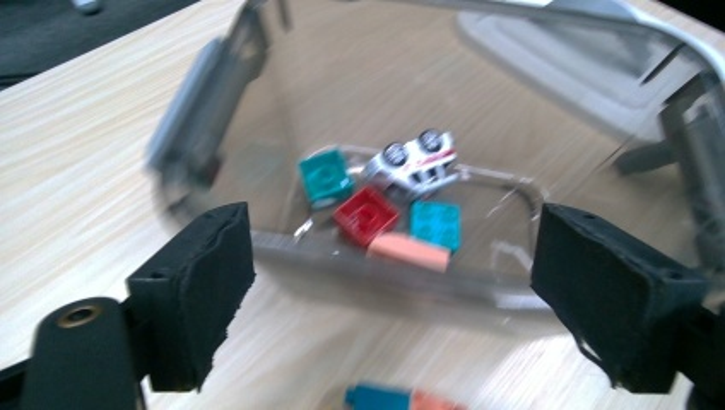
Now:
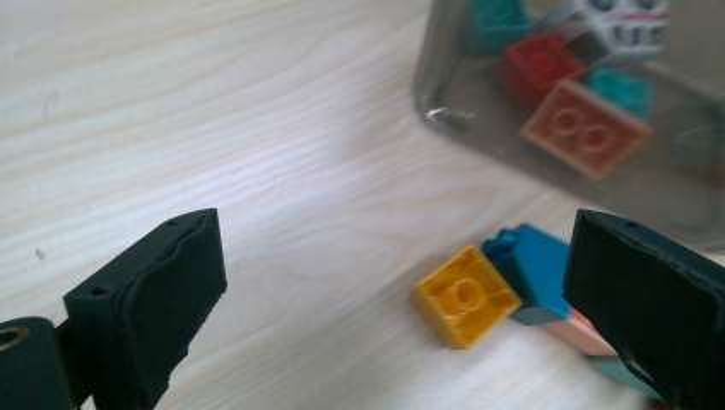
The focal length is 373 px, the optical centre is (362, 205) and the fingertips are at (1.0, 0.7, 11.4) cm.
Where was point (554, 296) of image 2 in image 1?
out of view
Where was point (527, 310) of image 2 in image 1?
out of view
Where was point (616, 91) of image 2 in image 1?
[430, 223]
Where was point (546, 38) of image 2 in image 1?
[367, 190]
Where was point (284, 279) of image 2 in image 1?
out of view
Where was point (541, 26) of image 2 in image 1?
[361, 180]
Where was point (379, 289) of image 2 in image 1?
out of view
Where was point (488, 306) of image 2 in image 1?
out of view
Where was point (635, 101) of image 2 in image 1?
[447, 227]
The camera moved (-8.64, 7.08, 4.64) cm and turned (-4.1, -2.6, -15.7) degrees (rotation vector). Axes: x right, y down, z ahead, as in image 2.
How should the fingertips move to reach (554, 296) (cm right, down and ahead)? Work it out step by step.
Match in image 1: out of view, so can't triangulate
Estimated depth ≈ 14.8 cm
Right of the camera = (x - centre x) * depth / focal length = (554 - 362) * 14.8 / 373 = 7.6 cm
Down from the camera = (y - centre y) * depth / focal length = (296 - 205) * 14.8 / 373 = 3.6 cm
From the fingertips = (right, down, depth) - fingertips = (7.6, 3.6, 14.8) - (1.0, 0.7, 11.4) = (6.6, 2.9, 3.4) cm
Between the fingers? no
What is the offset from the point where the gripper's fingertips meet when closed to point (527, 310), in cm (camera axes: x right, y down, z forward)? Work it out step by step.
Match in image 1: out of view, so can't triangulate
Estimated depth ≈ 15.4 cm
Right of the camera = (x - centre x) * depth / focal length = (527 - 362) * 15.4 / 373 = 6.8 cm
Down from the camera = (y - centre y) * depth / focal length = (310 - 205) * 15.4 / 373 = 4.3 cm
From the fingertips = (right, down, depth) - fingertips = (6.8, 4.3, 15.4) - (1.0, 0.7, 11.4) = (5.8, 3.6, 4.0) cm
Between the fingers? no
